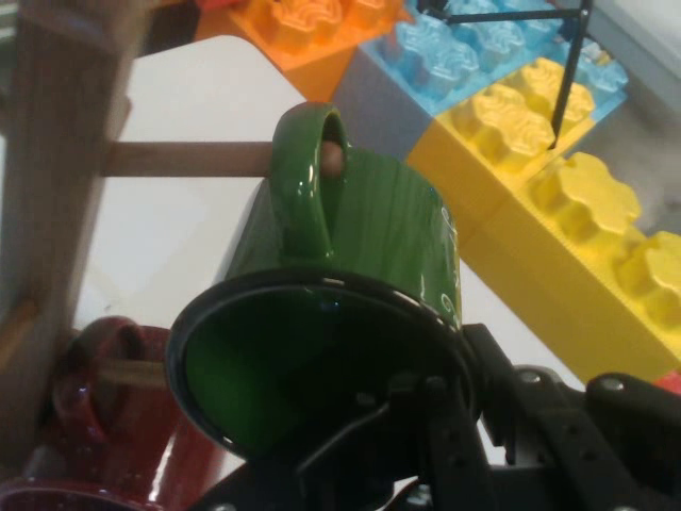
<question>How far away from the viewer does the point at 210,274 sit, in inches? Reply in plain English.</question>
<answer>From the viewpoint of this photo, the point at 210,274 is 18.6in away.</answer>
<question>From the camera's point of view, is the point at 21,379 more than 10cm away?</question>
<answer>Yes.</answer>
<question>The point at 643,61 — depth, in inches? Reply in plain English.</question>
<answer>The z-distance from the camera to the point at 643,61 is 45.0in.</answer>
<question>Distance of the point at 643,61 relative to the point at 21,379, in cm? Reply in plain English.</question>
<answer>distance from the point at 21,379 to the point at 643,61 is roughly 117.0cm</answer>
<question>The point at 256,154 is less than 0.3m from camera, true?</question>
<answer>Yes.</answer>
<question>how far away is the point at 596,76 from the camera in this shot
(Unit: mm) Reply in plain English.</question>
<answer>The z-distance from the camera to the point at 596,76 is 1094mm.</answer>
